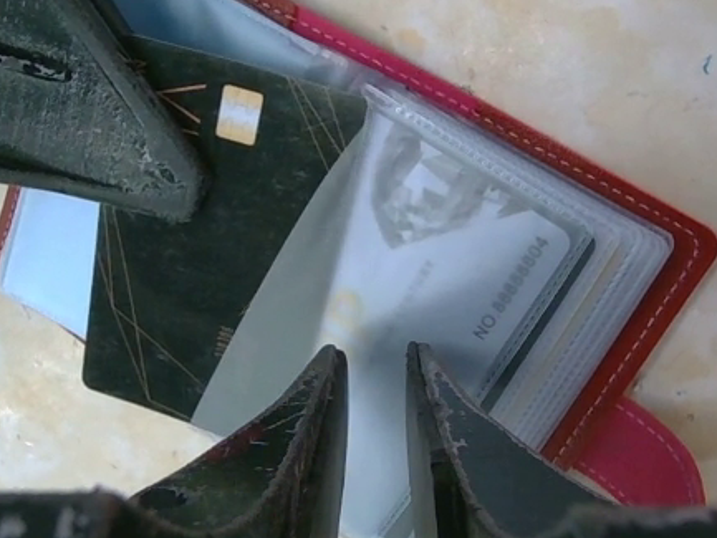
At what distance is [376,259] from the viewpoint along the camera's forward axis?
0.15 m

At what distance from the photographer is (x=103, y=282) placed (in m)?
0.17

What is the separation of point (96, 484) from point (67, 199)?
9.1cm

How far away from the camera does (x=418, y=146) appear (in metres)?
0.14

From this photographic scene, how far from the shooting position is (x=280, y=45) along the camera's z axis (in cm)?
15.4

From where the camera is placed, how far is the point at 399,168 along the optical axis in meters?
0.14

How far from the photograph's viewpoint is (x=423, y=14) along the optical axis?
0.15m

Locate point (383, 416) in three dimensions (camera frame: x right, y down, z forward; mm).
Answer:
(6, 32, 159)

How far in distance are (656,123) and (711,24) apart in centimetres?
2.1

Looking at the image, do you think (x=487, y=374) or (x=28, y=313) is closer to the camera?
(x=487, y=374)

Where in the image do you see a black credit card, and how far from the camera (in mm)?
[191,272], 161 mm

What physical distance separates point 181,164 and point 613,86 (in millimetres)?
89

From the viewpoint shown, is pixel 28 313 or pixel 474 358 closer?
pixel 474 358

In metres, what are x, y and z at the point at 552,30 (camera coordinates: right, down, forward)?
(0.040, -0.049, 0.144)

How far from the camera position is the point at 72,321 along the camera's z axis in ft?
0.60

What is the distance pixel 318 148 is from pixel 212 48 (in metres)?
0.04

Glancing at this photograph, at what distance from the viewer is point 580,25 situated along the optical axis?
14.2 centimetres

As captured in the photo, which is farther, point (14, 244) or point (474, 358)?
point (14, 244)
